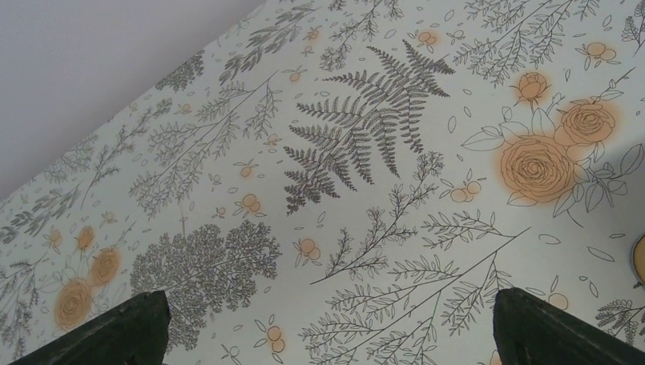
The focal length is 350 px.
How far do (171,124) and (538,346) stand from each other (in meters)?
0.315

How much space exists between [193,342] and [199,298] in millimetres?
30

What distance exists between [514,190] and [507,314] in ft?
0.473

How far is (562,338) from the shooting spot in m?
0.067

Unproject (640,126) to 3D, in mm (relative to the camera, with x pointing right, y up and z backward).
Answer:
(184, 32, -199)

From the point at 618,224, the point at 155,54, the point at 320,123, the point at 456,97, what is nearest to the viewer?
the point at 618,224

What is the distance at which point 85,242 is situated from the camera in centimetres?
30.3

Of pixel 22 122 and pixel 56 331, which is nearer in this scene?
pixel 56 331

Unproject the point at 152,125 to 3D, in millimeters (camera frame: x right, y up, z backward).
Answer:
(-158, 53, -321)

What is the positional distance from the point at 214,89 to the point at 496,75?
229 millimetres

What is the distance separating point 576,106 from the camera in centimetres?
21.3

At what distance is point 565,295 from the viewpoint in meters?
0.185

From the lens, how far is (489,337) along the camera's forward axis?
0.625 feet

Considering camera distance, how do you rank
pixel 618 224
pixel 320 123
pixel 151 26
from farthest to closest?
pixel 151 26 > pixel 320 123 > pixel 618 224

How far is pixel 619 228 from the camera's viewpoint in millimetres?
187

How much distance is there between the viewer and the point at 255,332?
232mm

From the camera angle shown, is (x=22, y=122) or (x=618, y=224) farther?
(x=22, y=122)

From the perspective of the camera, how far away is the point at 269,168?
26.8 centimetres

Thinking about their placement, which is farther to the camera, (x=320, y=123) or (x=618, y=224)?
(x=320, y=123)

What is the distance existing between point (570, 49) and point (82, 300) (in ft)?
1.346

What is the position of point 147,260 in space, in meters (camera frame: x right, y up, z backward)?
(-0.140, -0.063, -0.276)

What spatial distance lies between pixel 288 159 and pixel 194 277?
0.113m

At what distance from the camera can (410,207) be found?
0.740ft
